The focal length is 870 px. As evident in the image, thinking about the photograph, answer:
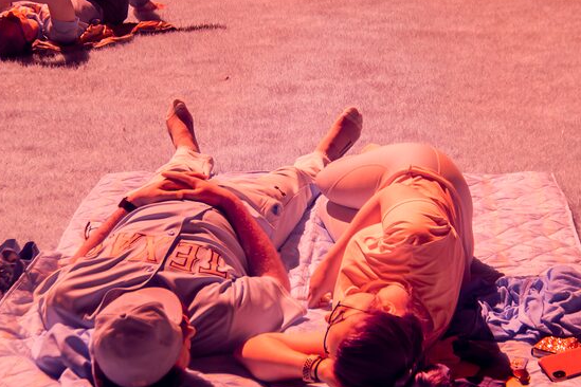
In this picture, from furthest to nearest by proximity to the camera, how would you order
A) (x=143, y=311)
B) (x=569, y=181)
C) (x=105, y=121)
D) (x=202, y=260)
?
(x=105, y=121) → (x=569, y=181) → (x=202, y=260) → (x=143, y=311)

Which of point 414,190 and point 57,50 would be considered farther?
point 57,50

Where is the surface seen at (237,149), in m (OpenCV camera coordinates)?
(-0.25, -0.21, 4.05)

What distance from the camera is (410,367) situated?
2233 mm

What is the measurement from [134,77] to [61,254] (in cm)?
211

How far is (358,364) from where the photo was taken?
2199 mm

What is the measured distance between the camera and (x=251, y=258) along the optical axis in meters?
2.83

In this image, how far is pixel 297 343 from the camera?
7.97 feet

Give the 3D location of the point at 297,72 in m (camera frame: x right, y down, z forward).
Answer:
(0.04, -0.71, 5.08)

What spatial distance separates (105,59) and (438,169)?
10.1 ft

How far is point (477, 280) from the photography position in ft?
9.35

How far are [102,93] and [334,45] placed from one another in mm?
1572

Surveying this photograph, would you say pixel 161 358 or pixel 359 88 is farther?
pixel 359 88

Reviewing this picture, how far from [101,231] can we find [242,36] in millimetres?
3146

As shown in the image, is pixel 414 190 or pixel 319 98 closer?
pixel 414 190

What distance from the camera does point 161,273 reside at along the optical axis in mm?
2477

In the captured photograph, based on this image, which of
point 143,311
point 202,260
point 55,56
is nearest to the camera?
point 143,311

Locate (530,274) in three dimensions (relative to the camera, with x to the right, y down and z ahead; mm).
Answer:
(815, 275, 2977)

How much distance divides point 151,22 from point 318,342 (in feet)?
12.9

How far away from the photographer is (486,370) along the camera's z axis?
2455 millimetres

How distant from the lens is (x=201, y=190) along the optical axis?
9.52 feet

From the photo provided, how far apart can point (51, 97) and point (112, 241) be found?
2292 mm

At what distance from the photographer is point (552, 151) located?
4013mm
